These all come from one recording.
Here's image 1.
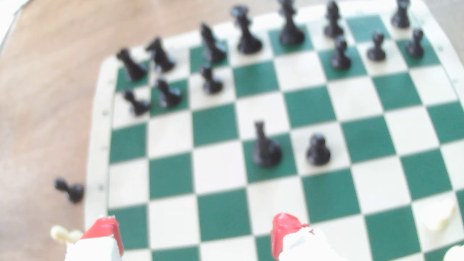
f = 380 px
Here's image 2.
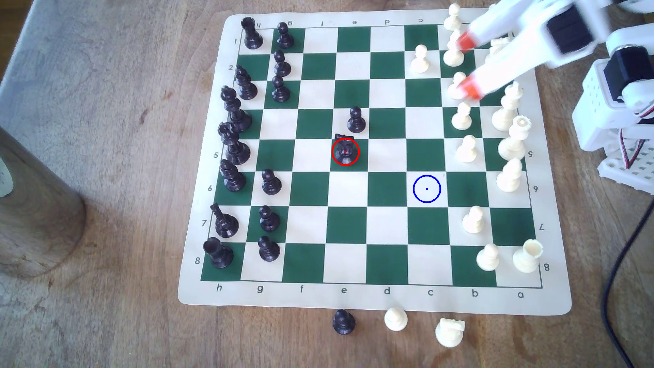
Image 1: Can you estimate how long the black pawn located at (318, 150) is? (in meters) 0.021m
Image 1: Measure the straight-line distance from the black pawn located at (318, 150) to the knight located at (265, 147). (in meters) 0.034m
